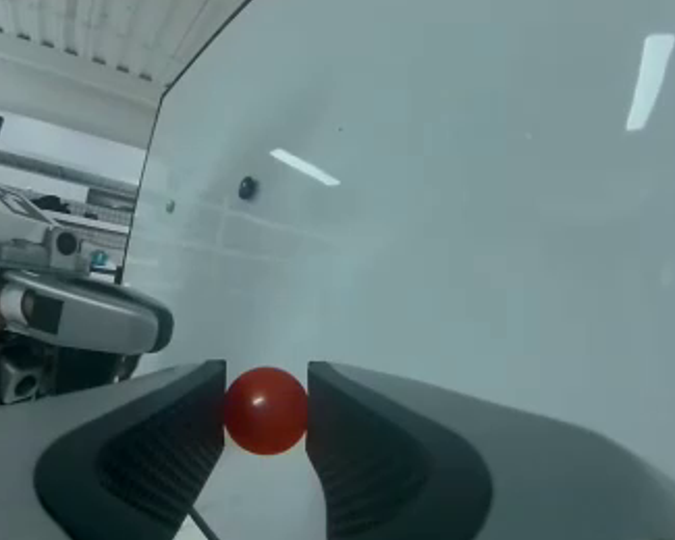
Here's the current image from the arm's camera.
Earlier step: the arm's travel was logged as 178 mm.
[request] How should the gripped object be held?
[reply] Keep a steady, gentle grip on both sides so it doesn't roll or slip out.
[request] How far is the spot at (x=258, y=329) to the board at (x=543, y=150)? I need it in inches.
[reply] That's roughly 10.9 inches.
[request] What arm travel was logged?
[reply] The logged arm travel was 178 mm.
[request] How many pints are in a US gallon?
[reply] Eight pints
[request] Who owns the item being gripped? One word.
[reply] Unknown
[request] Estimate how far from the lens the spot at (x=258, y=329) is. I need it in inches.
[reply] That's 12.2 inches.
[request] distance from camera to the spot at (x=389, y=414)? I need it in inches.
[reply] Roughly 3.0 inches from the viewpoint.
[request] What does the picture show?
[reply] A gripper holds a small round red object between its two dark fingers in front of a large, glossy pale surface, with grey machinery at the left.
